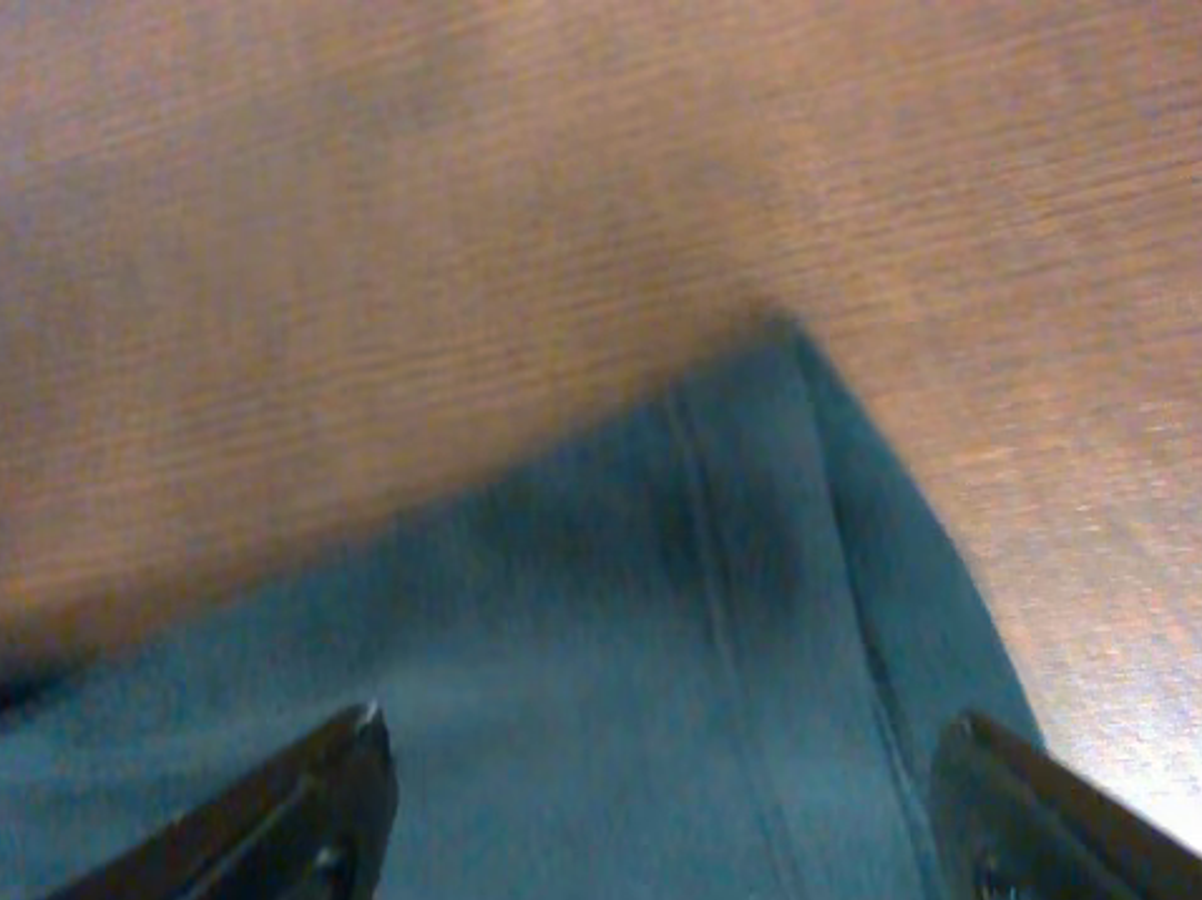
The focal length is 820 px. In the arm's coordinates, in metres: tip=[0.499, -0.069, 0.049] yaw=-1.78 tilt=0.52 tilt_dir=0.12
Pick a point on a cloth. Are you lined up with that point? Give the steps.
Cloth: pixel (665, 639)
Where the gripper would land: (718, 659)
Offset right in the picture ≈ -0.009 m
Offset up in the picture ≈ 0.004 m
Picture right, in the arm's axes = (cos(yaw), sin(yaw)) = (cos(-1.78), sin(-1.78)) = (-0.208, -0.978)
Picture up, in the arm's axes = (-sin(yaw), cos(yaw)) = (0.978, -0.208)
Move = offset right × picture right + offset up × picture up = -0.009 × (-0.208, -0.978) + 0.004 × (0.978, -0.208) = (0.006, 0.008) m
Target = tip + move = (0.499, -0.069) + (0.006, 0.008) = (0.505, -0.061) m
Length of the move = √(0.006² + 0.008²) = 0.010 m
Lined up (within 0.02 m)? 0.010 < 0.02, so yes
